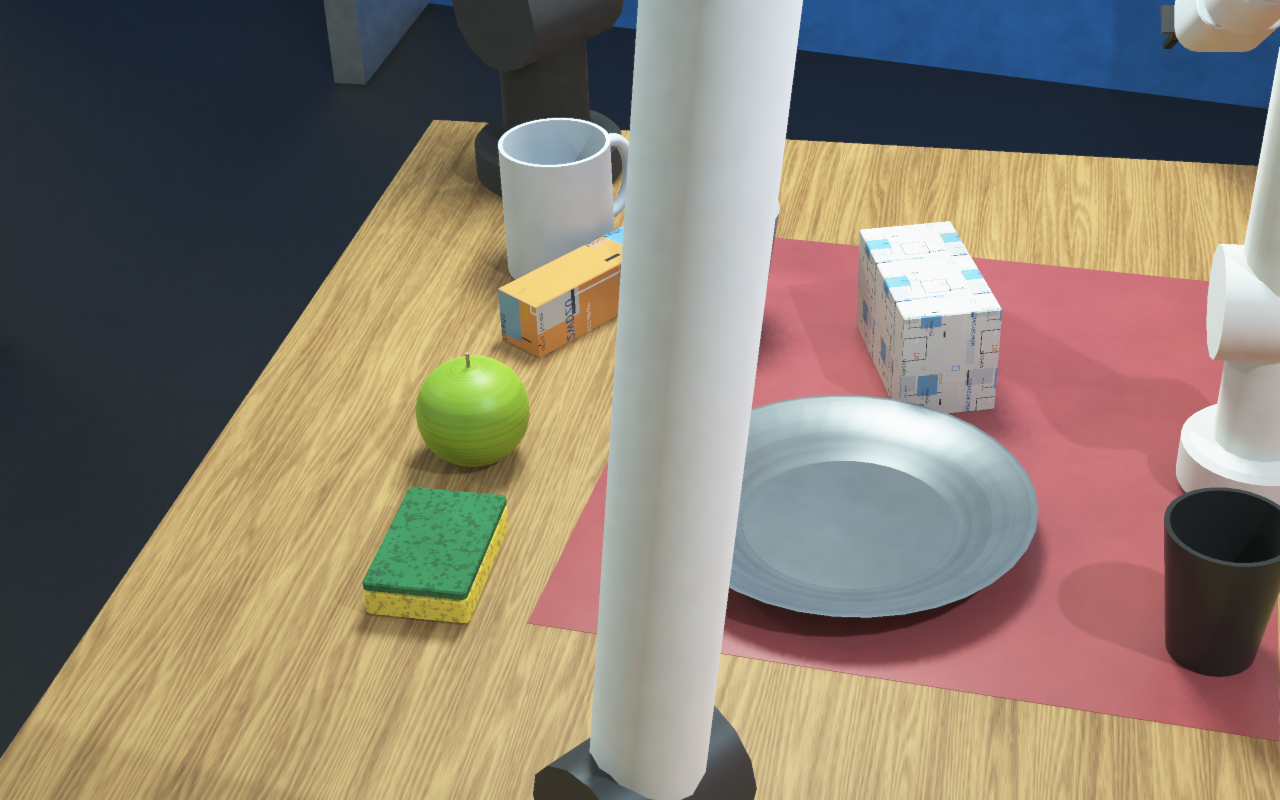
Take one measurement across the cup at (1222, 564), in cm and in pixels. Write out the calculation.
Real size ~ 10.3 cm
Endpoints: (1222, 488), (1222, 676)
Size in the image = 676 - 488 = 188 px
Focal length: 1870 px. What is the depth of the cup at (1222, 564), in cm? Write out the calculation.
Distance from the camera = focal length * real size / size in the image = 1870 * 10.3 / 188 = 102.5 cm
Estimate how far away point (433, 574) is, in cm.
108.8
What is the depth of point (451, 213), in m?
1.52
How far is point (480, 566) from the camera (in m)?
1.10
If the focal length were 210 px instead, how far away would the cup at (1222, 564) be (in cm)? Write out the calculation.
Distance from the camera = focal length * real size / size in the image = 210 * 10.3 / 188 = 11.5 cm
